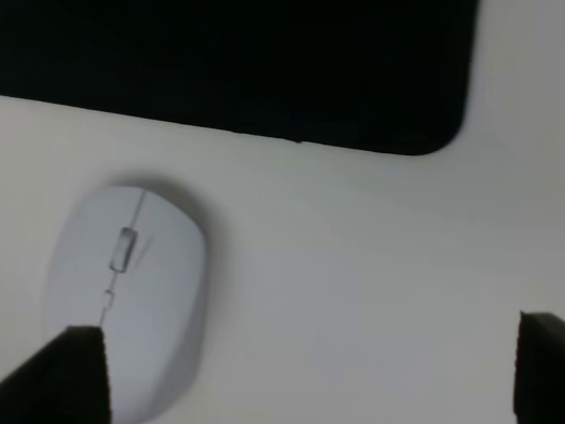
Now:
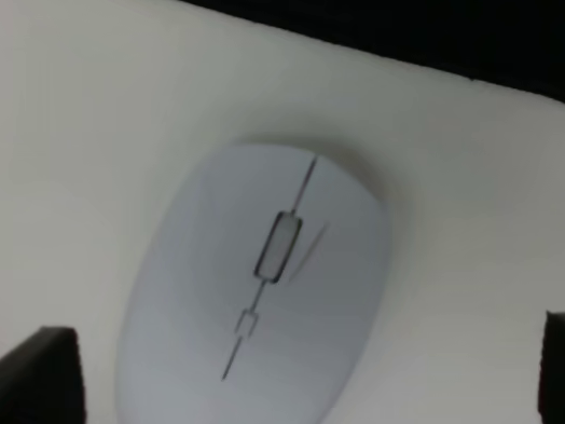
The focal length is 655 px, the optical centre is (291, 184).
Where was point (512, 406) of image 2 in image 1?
[301, 358]
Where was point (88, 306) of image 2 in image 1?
[10, 307]
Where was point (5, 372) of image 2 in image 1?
on the gripper
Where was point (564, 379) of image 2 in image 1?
on the gripper
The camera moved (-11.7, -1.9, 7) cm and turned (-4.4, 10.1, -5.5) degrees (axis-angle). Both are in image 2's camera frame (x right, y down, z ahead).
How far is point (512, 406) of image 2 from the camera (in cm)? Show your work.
Match in image 1: (301, 358)
Lens distortion: small
Without the rotation = (301, 358) rotated by (4.4, -10.1, 5.5) degrees = (171, 302)
Disparity in x = 171 − 512 = -341 px
Pixels from centre = 171 − 291 = -120 px
Depth = (focal length × move right − pixels from centre × move ahead) / disparity = (655 × (-11.7) − (-120) × 7) / (-341) = (-7663.5 − (-840)) / (-341) = -6823.5 / (-341) = 20.0 cm
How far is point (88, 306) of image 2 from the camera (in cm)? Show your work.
Match in image 1: (10, 307)
Lens distortion: small
Without the rotation = (10, 307) rotated by (4.4, -10.1, 5.5) degrees = (-145, 230)
Disparity in x = -145 − 88 = -233 px
Pixels from centre = -145 − 291 = -436 px
Depth = (focal length × move right − pixels from centre × move ahead) / disparity = (655 × (-11.7) − (-436) × 7) / (-233) = (-7663.5 − (-3052)) / (-233) = -4611.5 / (-233) = 19.8 cm
